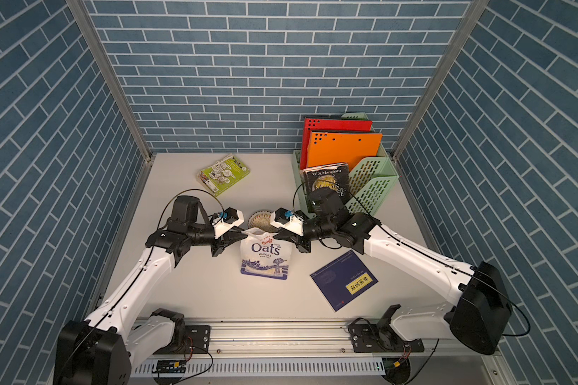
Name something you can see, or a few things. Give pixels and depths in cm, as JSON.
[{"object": "red folder", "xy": [310, 125], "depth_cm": 93.6}, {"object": "aluminium base rail", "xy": [233, 340], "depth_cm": 76.4}, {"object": "green comic paperback book", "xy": [216, 177], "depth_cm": 110.6}, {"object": "orange folder", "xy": [324, 148], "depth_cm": 90.4}]
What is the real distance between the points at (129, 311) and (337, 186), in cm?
71.1
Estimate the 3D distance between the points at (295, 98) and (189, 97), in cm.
42.1
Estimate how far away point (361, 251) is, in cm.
57.0
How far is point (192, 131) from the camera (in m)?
1.17
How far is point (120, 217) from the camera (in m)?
1.05
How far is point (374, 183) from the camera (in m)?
0.81
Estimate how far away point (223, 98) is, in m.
1.04
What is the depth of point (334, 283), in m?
0.85
